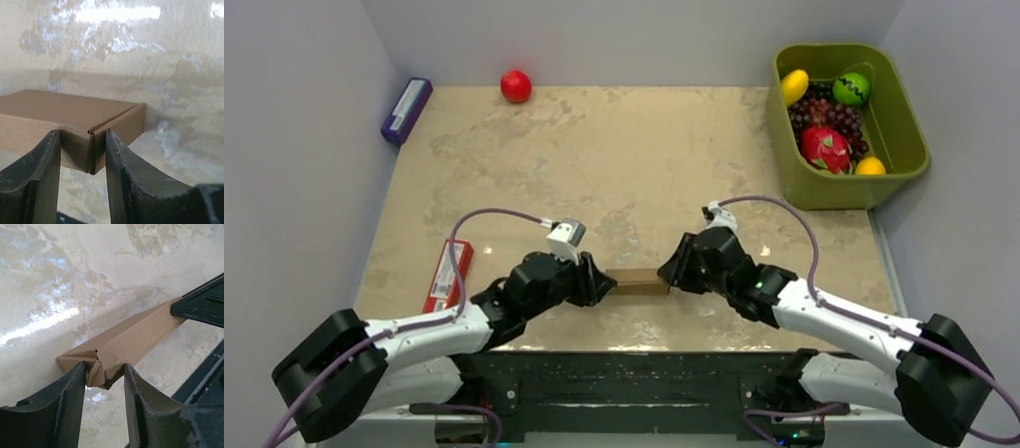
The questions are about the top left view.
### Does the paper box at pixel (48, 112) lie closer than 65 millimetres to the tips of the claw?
Yes

